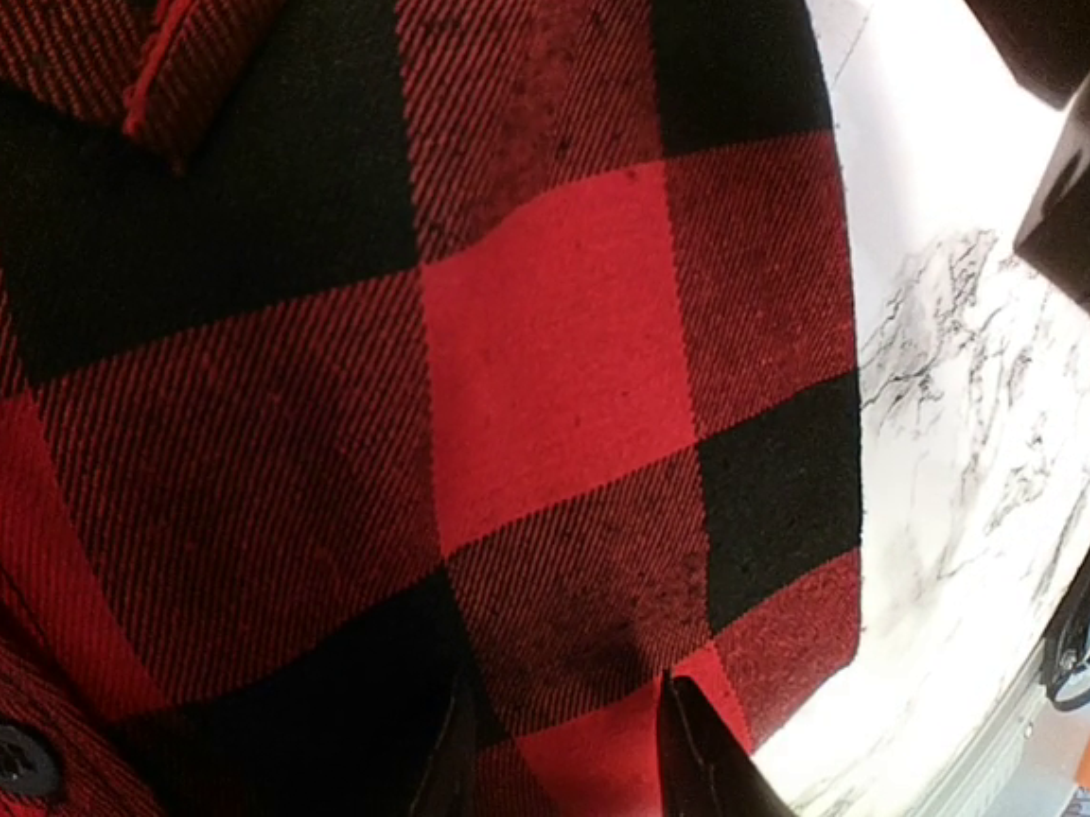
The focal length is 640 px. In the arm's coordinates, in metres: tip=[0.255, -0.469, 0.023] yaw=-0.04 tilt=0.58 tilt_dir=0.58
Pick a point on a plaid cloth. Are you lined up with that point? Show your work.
Plaid cloth: at (398, 311)
Where the gripper would land: (564, 707)
Offset right in the picture ≈ -0.026 m
Offset up in the picture ≈ 0.062 m
Picture right, in the arm's axes = (cos(yaw), sin(yaw)) = (cos(-0.04), sin(-0.04)) = (0.999, -0.040)
Picture up, in the arm's axes = (-sin(yaw), cos(yaw)) = (0.040, 0.999)
Move = offset right × picture right + offset up × picture up = -0.026 × (0.999, -0.040) + 0.062 × (0.040, 0.999) = (-0.023, 0.063) m
Goal = tip + move = (0.255, -0.469) + (-0.023, 0.063) = (0.232, -0.406) m
Distance to move = √((-0.023)² + 0.063²) = 0.067 m
Lined up (within 0.02 m)? 0.067 ≥ 0.02, so no
